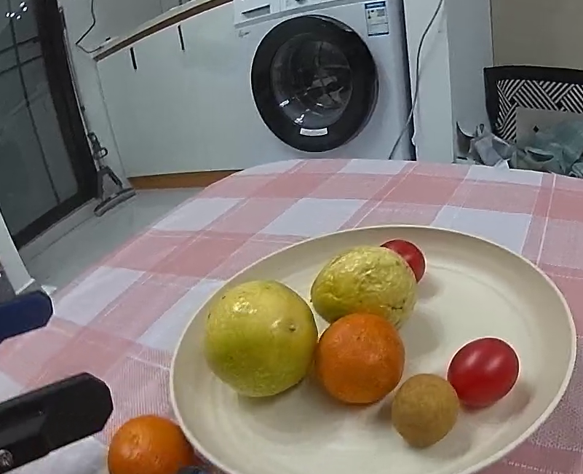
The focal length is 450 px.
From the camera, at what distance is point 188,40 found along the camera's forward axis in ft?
6.174

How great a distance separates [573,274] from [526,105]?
5.300 ft

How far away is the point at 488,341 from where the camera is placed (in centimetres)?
16.8

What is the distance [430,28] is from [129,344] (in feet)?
4.112

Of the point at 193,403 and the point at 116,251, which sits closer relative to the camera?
the point at 193,403

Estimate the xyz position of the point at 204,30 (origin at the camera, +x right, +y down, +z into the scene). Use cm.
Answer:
(-41.6, -91.0, 179.4)

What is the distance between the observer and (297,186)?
0.487 metres

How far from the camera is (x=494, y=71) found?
5.159 feet

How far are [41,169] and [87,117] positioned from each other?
408 millimetres

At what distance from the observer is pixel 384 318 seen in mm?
190

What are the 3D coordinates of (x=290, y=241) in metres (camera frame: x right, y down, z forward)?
(-0.001, 0.003, 0.366)

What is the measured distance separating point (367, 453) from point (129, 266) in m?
0.312

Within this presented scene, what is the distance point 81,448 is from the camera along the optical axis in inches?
8.33

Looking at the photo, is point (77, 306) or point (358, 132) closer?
point (77, 306)

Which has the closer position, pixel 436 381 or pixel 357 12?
pixel 436 381

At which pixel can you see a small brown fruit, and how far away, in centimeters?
(425,410), 15.2 centimeters

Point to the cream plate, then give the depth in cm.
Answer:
[497,285], 23.1 cm

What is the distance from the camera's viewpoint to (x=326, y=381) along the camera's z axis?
18.1 cm

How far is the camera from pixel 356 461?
0.161m
